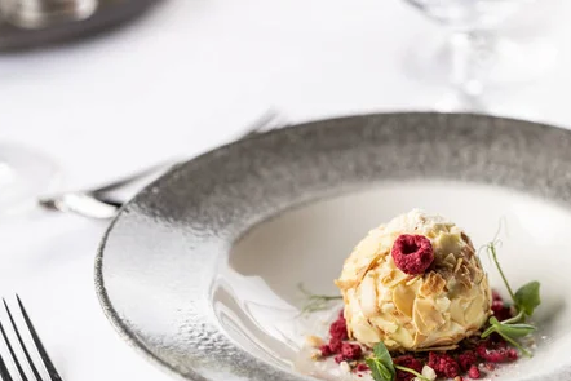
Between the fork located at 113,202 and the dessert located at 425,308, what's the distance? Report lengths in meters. 0.203
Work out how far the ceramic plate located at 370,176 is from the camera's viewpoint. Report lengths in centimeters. 73.7
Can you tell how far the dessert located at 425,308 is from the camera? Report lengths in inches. 25.5
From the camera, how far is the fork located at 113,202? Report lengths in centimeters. 76.9
